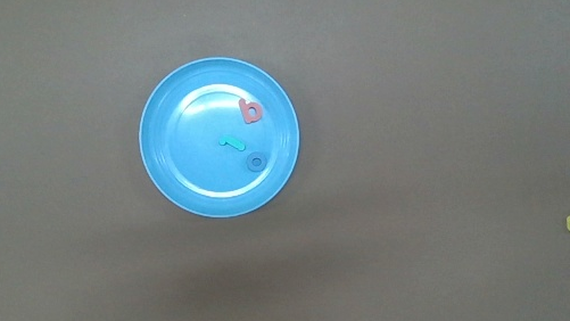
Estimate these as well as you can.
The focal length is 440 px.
Grasp planning: width of the blue plate near (220,129)? A rough figure will do. Reply in plain English.
Answer:
It measures about 20 centimetres.
